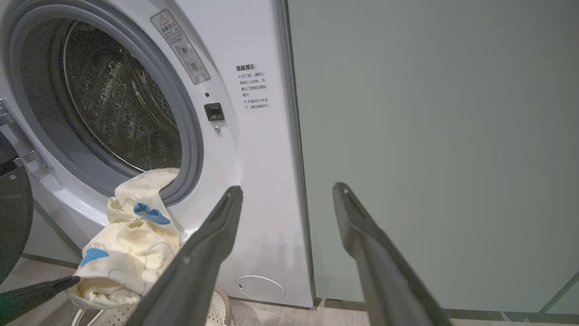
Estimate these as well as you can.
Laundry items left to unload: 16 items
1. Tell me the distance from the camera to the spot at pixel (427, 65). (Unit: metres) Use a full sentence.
The camera is separated from the spot at pixel (427, 65) by 0.202 m.
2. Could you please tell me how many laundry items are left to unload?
There are 16 items left to unload.
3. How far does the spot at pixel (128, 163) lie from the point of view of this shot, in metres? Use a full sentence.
The image puts the spot at pixel (128, 163) at a depth of 0.482 m.
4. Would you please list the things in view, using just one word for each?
Washer, fabric, basket, panel, gripper, floor
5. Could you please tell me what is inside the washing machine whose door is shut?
The washing machine's door is actually open, and cream fabric with blue patches is hanging out of it.
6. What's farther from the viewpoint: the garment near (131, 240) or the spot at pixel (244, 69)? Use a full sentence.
Of the garment near (131, 240) and the spot at pixel (244, 69), the one farther from the camera is the garment near (131, 240).
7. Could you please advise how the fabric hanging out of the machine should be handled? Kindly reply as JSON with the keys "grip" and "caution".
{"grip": "pinch a thick fold of the fabric and pull gently", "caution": "avoid snagging it on the door or its latch"}
